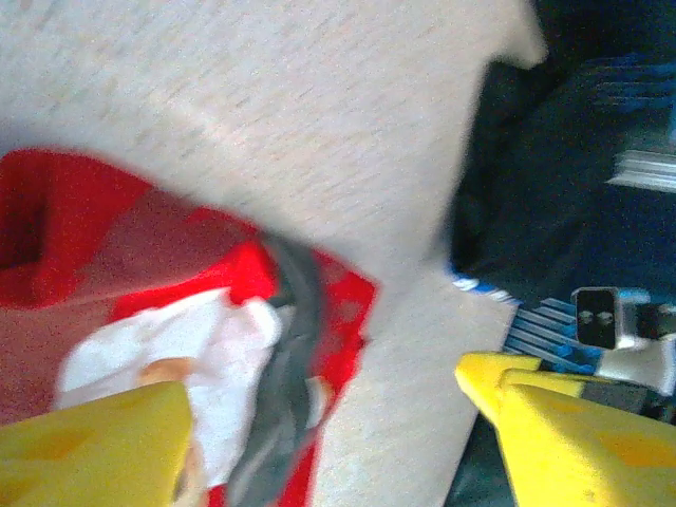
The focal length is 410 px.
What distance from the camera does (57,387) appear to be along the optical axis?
138 millimetres

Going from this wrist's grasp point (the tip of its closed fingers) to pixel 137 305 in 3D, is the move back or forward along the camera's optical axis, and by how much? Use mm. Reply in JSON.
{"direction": "forward", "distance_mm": 59}

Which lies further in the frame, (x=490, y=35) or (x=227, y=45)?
(x=490, y=35)

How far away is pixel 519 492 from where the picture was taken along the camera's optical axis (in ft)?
0.27

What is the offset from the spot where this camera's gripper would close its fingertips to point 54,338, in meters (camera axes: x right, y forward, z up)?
(-0.095, 0.041, 0.006)

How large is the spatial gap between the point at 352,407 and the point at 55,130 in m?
0.32

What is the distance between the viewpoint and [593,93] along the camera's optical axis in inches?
15.92

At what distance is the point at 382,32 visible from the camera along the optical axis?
27.3cm

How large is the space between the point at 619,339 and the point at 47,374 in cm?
30.6

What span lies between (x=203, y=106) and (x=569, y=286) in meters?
0.70

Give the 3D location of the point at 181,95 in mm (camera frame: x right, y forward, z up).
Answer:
(-71, 185, 71)

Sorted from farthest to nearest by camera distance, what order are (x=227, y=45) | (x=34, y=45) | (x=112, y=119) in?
(x=227, y=45), (x=112, y=119), (x=34, y=45)

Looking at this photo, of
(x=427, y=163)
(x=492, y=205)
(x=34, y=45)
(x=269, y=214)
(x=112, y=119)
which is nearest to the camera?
(x=34, y=45)

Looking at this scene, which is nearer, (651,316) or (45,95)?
(45,95)

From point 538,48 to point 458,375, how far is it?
403mm

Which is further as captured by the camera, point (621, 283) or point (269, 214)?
point (621, 283)

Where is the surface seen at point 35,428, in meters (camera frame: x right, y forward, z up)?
(-0.051, 0.069, -0.030)

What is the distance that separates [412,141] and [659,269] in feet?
1.80

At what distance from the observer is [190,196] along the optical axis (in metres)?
0.20

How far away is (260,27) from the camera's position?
0.20 meters

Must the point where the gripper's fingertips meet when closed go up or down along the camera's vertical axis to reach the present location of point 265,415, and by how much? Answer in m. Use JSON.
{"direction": "down", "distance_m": 0.059}

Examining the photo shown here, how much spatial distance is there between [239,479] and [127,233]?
0.15 m

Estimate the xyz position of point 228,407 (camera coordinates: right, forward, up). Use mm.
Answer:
(-57, 212, -80)

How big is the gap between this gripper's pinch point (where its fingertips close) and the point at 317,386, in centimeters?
18.7

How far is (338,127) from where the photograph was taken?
267mm

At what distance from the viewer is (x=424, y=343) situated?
46.7 centimetres

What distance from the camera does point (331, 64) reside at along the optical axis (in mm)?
247
